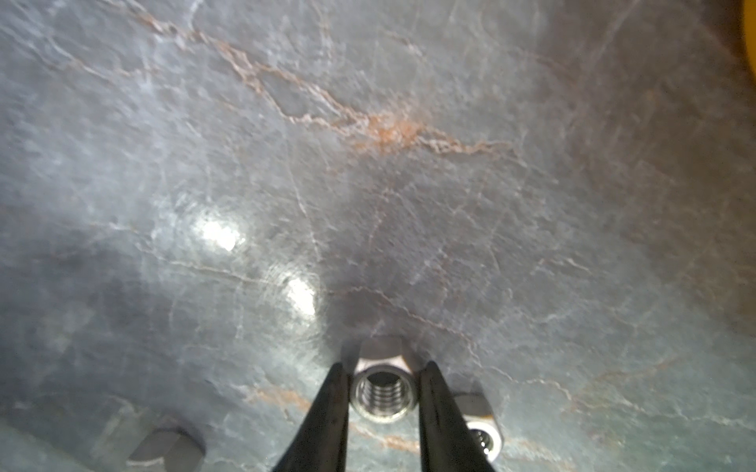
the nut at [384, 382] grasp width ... 2.1 centimeters.
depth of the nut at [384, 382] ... 9.4 centimeters.
